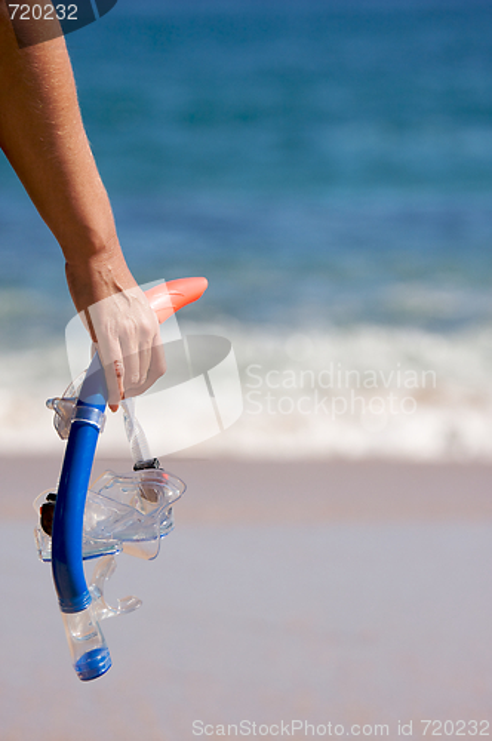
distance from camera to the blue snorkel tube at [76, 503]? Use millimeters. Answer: 946
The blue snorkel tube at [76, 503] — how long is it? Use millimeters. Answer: 385
